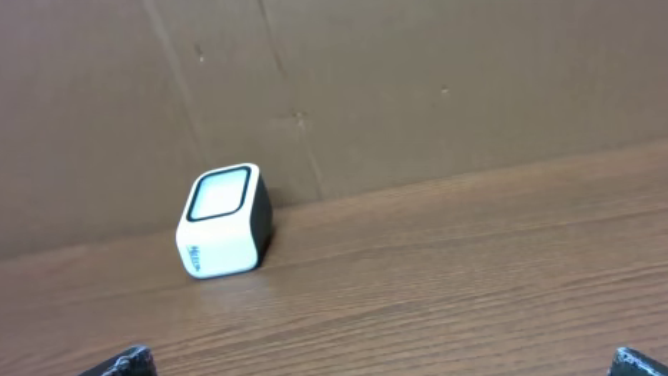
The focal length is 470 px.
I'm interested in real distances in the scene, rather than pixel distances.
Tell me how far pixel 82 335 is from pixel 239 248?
0.616 feet

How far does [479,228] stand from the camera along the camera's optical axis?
0.481 m

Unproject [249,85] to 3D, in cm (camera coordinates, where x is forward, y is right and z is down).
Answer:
(62.2, -10.8, -13.4)

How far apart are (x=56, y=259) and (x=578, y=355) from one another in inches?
29.15

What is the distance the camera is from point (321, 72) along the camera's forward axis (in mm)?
598

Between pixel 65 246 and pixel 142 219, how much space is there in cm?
15.5

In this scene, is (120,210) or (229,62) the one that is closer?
(229,62)

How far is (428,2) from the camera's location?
540mm

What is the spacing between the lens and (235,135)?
65.5 cm

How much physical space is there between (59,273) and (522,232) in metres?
0.629

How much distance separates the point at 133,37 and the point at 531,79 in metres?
0.505

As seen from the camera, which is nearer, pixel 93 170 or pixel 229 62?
pixel 229 62

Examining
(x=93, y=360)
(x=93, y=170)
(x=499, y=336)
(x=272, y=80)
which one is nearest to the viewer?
(x=499, y=336)

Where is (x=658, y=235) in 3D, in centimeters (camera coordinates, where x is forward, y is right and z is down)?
(38.6, 29.1, 4.2)

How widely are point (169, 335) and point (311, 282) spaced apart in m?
0.146

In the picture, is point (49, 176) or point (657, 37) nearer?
point (657, 37)

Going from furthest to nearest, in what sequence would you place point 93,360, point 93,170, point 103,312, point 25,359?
point 93,170 > point 103,312 > point 25,359 > point 93,360

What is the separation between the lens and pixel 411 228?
52.2cm

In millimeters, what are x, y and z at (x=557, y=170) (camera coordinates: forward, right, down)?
(546, 274, -21)

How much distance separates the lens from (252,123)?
2.111 ft

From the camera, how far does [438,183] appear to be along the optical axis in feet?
2.004

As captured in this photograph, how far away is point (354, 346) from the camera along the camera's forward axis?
373mm

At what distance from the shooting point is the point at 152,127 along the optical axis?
675 mm
